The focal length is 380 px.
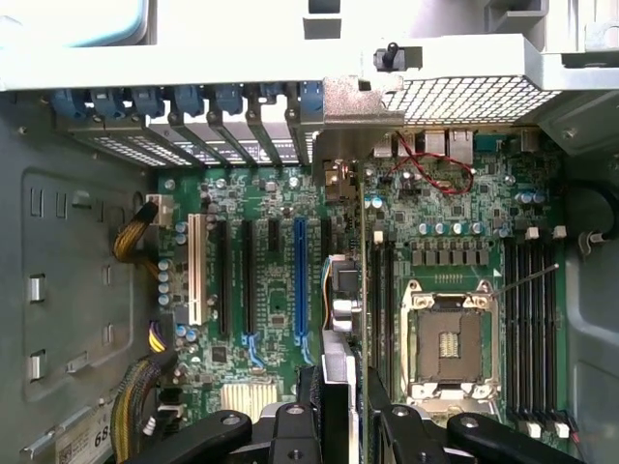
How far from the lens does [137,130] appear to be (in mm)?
200

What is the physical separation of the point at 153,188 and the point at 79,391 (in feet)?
0.52

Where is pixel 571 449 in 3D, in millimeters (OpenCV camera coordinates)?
(202, 165, 291)

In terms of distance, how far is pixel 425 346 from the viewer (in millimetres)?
297

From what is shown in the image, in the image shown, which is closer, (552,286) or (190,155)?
(190,155)

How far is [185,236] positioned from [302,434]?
23.3 centimetres

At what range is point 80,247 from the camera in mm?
223

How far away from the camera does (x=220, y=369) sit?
1.001 ft

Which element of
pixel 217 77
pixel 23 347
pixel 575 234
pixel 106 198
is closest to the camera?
pixel 217 77

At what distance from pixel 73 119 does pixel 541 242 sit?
0.32m

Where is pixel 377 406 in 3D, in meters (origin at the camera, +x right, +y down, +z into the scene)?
(0.020, 0.050, 0.112)

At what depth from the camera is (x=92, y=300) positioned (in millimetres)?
234

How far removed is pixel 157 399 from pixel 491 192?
1.025 feet

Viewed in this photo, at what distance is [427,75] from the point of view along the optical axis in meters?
0.15

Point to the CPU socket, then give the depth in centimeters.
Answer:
(449, 337), 29.7 centimeters

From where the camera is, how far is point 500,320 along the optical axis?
29.7 centimetres

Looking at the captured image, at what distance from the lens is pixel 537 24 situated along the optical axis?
31.3 centimetres

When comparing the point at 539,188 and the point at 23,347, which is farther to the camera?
the point at 539,188
